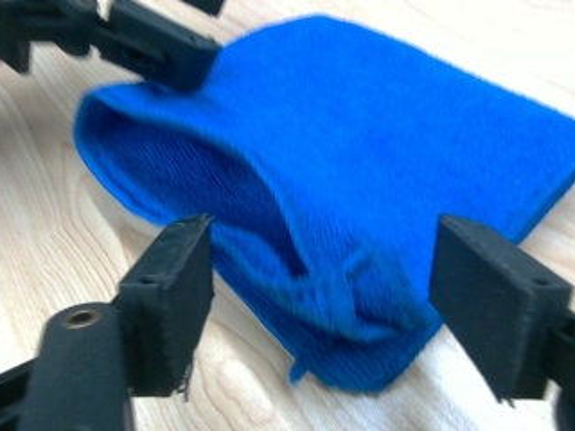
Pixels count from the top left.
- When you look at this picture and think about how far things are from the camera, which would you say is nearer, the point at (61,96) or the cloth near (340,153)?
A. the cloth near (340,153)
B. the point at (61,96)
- A
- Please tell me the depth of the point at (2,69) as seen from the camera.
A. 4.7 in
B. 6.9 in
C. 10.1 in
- C
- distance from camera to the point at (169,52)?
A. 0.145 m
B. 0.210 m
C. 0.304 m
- A
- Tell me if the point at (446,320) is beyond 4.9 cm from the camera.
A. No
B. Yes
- B
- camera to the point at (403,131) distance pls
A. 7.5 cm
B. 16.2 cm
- B
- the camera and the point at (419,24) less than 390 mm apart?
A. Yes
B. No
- A
